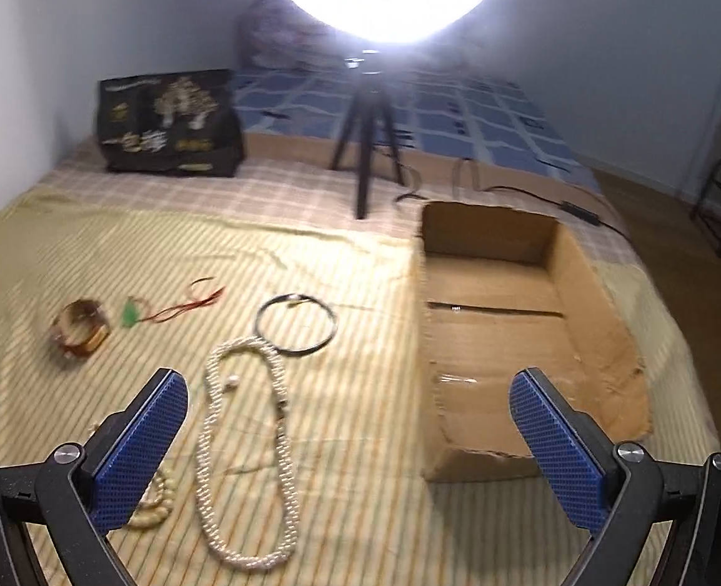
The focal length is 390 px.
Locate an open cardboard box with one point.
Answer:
(513, 332)

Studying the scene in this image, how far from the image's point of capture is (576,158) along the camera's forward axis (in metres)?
0.765

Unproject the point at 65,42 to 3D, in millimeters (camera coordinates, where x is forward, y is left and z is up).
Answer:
(406, 510, 419)

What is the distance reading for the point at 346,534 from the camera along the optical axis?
21.0 centimetres

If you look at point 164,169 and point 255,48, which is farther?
point 255,48

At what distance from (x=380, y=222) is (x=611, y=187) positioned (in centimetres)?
156.9

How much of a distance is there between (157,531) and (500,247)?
0.411m

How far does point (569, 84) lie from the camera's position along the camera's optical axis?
1.351 m

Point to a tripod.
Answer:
[365, 124]

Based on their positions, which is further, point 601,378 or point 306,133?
point 306,133

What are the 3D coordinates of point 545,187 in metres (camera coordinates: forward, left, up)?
(0.582, -0.315, 0.173)

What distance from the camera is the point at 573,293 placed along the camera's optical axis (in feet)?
1.136

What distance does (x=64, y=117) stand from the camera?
0.478 meters

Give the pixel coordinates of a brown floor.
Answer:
[694, 295]

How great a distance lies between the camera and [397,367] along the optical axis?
1.004 feet

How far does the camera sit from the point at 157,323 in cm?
31.0

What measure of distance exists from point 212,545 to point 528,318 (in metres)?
0.329

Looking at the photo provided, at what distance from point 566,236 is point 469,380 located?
7.71 inches

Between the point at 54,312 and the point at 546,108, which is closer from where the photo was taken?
the point at 54,312

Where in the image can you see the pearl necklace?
(248,445)

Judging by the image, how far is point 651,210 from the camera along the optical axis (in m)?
1.367
